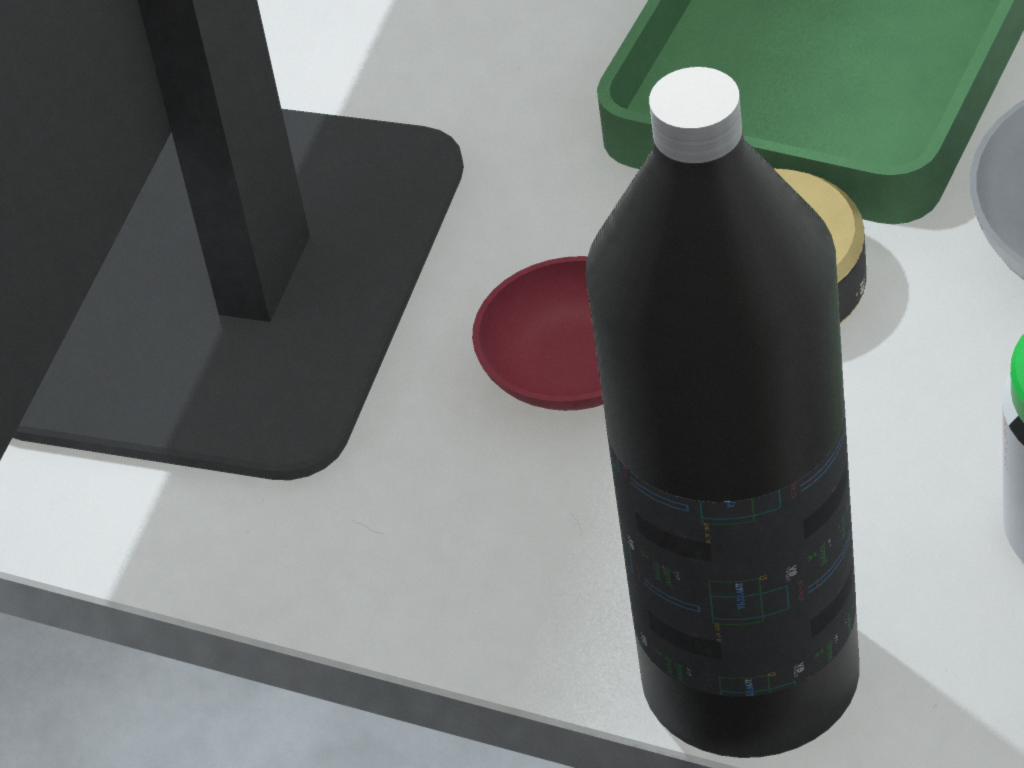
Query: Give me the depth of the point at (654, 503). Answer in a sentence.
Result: The scene depth at the point at (654, 503) is 1.19 m.
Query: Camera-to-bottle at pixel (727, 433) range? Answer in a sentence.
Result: The bottle at pixel (727, 433) lies at roughly 1.14 m from the camera.
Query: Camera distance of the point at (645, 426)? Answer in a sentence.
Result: From where the picture was taken, the point at (645, 426) is about 1.16 m away.
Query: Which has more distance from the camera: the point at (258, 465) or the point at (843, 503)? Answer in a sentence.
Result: Of the pair the point at (843, 503) and the point at (258, 465), the one farther out is the point at (258, 465).
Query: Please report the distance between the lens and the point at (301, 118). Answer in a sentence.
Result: The point at (301, 118) has a depth from the camera of 1.55 m.
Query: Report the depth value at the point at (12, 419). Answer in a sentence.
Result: From where the picture was taken, the point at (12, 419) is about 1.28 m away.
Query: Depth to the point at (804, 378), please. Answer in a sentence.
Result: Relative to the camera, the point at (804, 378) sits at a depth of 1.14 m.
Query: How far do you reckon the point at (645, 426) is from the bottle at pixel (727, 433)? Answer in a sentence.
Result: The vector from the point at (645, 426) to the bottle at pixel (727, 433) has a length of 0.03 m.
